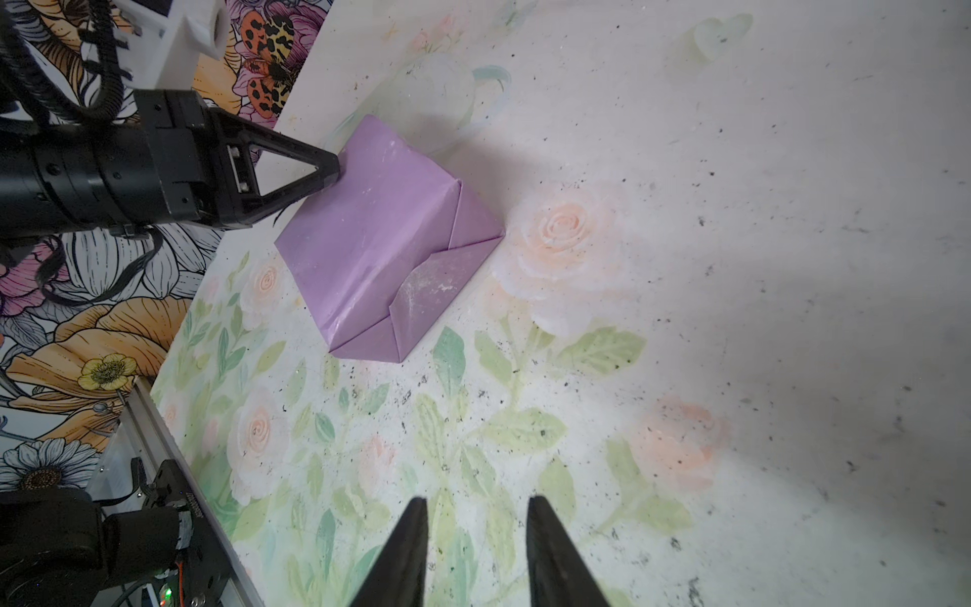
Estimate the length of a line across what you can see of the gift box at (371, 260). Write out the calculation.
Physical size ≈ 13.0 cm
Opposite edges: (320, 330), (440, 167)
Apparent size = √((440 - 320)² + (330 - 167)²) = 202 px
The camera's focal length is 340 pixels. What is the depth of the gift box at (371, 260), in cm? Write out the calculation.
Depth = focal length · physical size / apparent size = 340 · 13.0 / 202 = 21.9 cm
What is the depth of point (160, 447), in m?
0.469
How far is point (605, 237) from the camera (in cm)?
23.7
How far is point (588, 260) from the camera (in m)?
0.239
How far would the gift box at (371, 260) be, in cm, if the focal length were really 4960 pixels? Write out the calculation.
Depth = focal length · physical size / apparent size = 4960 · 13.0 / 202 = 319.2 cm
